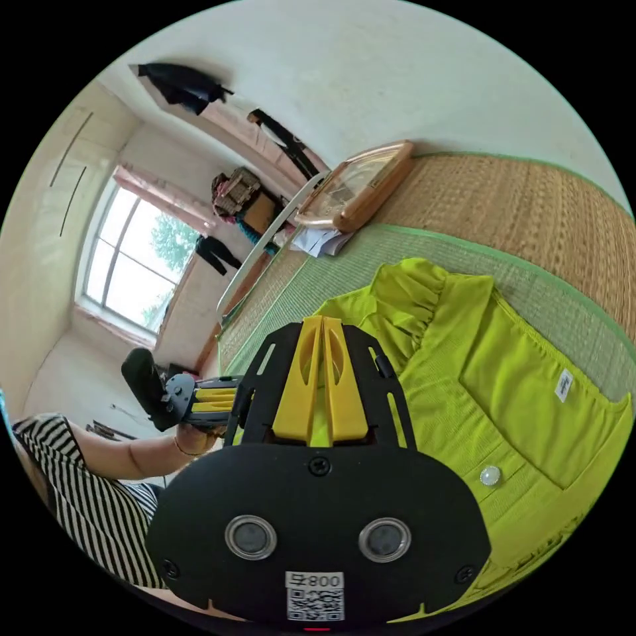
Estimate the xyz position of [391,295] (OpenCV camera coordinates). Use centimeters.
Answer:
(17.1, -6.5, 39.8)

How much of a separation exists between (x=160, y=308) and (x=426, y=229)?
16.770 feet

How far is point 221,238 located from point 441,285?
4083 mm

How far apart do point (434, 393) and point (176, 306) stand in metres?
4.88

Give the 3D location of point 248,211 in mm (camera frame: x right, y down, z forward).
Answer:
(-1093, -1819, 2566)

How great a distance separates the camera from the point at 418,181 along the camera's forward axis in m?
0.57

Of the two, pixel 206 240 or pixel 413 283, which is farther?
pixel 206 240

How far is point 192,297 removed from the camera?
3.73m

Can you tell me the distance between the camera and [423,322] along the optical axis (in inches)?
14.44

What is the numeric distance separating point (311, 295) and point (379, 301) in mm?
386

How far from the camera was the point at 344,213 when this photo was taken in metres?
0.65

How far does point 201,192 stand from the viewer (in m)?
2.62

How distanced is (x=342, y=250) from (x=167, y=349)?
5231mm

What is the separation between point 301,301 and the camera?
781mm

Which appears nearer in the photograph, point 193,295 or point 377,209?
point 377,209

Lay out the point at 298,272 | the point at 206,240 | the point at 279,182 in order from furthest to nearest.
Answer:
the point at 206,240
the point at 279,182
the point at 298,272

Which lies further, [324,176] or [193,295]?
[193,295]

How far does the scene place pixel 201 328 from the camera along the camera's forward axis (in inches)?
163.61

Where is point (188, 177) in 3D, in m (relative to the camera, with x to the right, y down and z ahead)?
(-2.432, -2.779, 2.343)

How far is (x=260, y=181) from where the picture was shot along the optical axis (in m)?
2.46

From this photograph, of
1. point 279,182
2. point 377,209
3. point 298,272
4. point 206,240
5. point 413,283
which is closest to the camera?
point 413,283

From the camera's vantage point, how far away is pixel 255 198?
2519 millimetres

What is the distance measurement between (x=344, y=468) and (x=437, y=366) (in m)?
0.36
